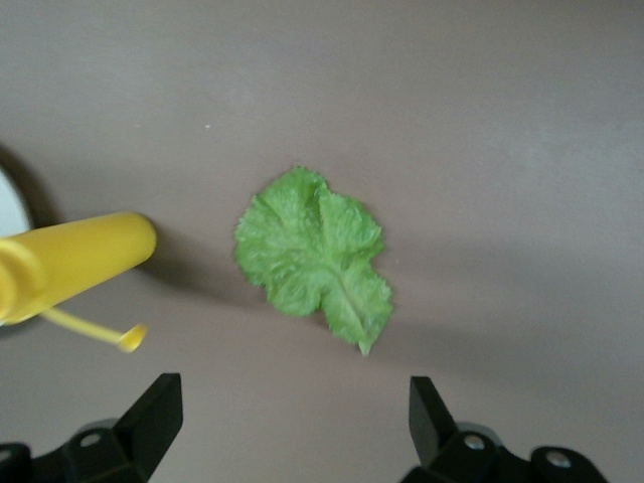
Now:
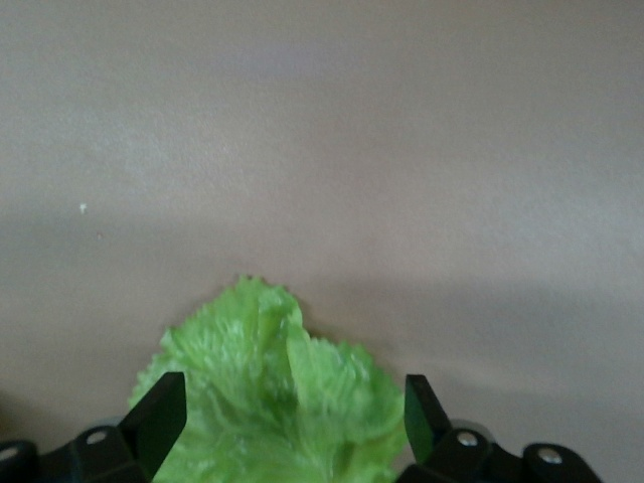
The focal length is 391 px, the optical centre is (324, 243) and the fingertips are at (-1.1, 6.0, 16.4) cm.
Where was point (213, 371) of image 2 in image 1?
[281, 214]
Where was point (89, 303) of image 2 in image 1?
[211, 178]
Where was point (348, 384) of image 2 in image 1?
[349, 218]
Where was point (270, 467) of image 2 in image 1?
[308, 265]
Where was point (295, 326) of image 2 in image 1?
[323, 190]
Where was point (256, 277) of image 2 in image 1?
[302, 166]
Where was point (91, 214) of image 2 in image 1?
[212, 131]
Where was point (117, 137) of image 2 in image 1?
[225, 87]
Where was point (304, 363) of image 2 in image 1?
[328, 207]
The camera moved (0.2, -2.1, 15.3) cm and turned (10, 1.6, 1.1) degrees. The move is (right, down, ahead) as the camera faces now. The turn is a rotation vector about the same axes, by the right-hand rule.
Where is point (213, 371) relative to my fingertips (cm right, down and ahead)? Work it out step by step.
Match in image 1: (281, 214)
Lens distortion: small
Corrected for the turn = (281, 214) rotated by (-10, -1.6, -1.1) degrees = (270, 283)
Shift in y = 283 - 371 = -88 px
Pixels from centre = 283 - 243 = 40 px
Depth = (focal length * move down - pixels from centre * move ahead) / shift = (391 * (-2.1) - 40 * 15.3) / (-88) = (-821.1 - 612) / (-88) = -1433.1 / (-88) = 16.3 cm
Right of the camera = (x - centre x) * depth / focal length = (213 - 324) * 16.3 / 391 = -4.6 cm
Down from the camera = (y - centre y) * depth / focal length = (371 - 243) * 16.3 / 391 = 5.3 cm
From the fingertips = (right, down, depth) - fingertips = (-4.6, 5.3, 16.3) - (-1.1, 6.0, 16.4) = (-3.5, -0.7, -0.1) cm
If I closed now, would that point be between the fingertips? maybe
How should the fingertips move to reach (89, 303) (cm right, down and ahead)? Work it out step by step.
Match in image 1: (211, 178)
Lens distortion: small
Corrected for the turn = (211, 178) rotated by (-10, -1.6, -1.1) degrees = (200, 249)
Shift in x = 200 - 89 = 111 px
Pixels from centre = 200 - 324 = -124 px
Depth = (focal length * move right - pixels from centre * move ahead) / shift = (391 * 0.2 - (-124) * 15.3) / 111 = (78.2 - (-1897.2)) / 111 = 1975.4 / 111 = 17.8 cm
Right of the camera = (x - centre x) * depth / focal length = (89 - 324) * 17.8 / 391 = -10.7 cm
Down from the camera = (y - centre y) * depth / focal length = (303 - 243) * 17.8 / 391 = 2.7 cm
From the fingertips = (right, down, depth) - fingertips = (-10.7, 2.7, 17.8) - (-1.1, 6.0, 16.4) = (-9.6, -3.3, 1.4) cm
If I closed now, would that point be between the fingertips? no
